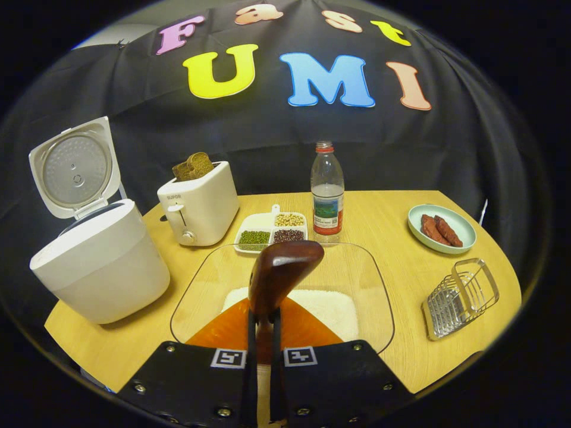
If I drew a straight line from the spot at column 162, row 214 to the dark wooden spoon near column 282, row 273, how long would it be? A rough figure will do. Don't use digits.
sixty-nine centimetres
the depth at the spot at column 200, row 141? A rough figure will do. Don't use digits.
sixty-eight centimetres
Which one is closer up, the dark wooden spoon near column 282, row 273 or the white toaster near column 198, row 205?
the dark wooden spoon
Tell me how far into the scene the spot at column 118, row 192 sits, measured from the camera. A rough figure will do. Don't use digits.
seventy-one centimetres
Is the camera more than 100 centimetres away from the spot at column 288, row 117?
no
